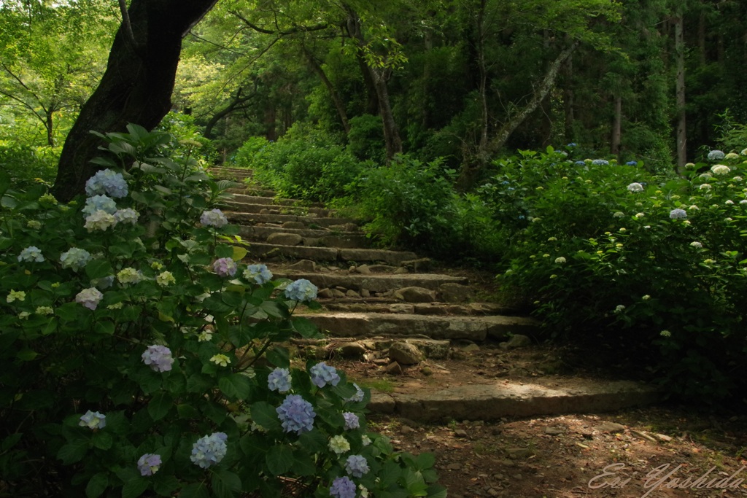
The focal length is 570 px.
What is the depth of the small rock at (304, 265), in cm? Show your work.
Edges: (289, 266), (316, 268)
Real span ~ 28.1 cm
Span in pixels = sqrt((316 - 289)**2 + (268 - 266)**2) = 27 px
Distance = focal length * real span / span in pixels = 570 * 28.1 / 27 = 593.2 cm
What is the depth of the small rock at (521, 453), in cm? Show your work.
Edges: (506, 454), (533, 452)
Real span ~ 13.4 cm
Span in pixels = sqrt((533 - 506)**2 + (454 - 452)**2) = 27 px
Distance = focal length * real span / span in pixels = 570 * 13.4 / 27 = 282.9 cm
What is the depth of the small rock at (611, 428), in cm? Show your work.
Edges: (594, 426), (625, 429)
Real span ~ 17.2 cm
Span in pixels = sqrt((625 - 594)**2 + (429 - 426)**2) = 31 px
Distance = focal length * real span / span in pixels = 570 * 17.2 / 31 = 316.3 cm
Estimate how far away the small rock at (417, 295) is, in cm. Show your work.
Edges: (393, 294), (435, 295)
Real span ~ 39.9 cm
Span in pixels = sqrt((435 - 393)**2 + (295 - 294)**2) = 42 px
Distance = focal length * real span / span in pixels = 570 * 39.9 / 42 = 541.5 cm
